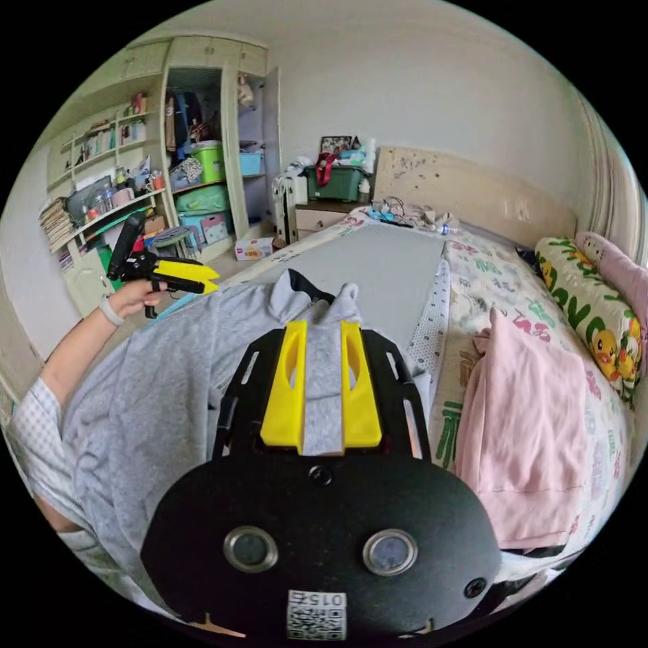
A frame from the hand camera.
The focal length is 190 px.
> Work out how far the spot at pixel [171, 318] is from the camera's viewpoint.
~0.415 meters
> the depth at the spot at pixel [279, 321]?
~0.405 meters
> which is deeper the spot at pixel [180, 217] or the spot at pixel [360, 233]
the spot at pixel [180, 217]
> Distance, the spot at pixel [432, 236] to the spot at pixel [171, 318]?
~1.374 meters
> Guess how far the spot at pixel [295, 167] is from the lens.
~1.577 meters
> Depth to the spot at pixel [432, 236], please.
~1.046 meters
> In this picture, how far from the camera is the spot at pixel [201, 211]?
~1.731 meters
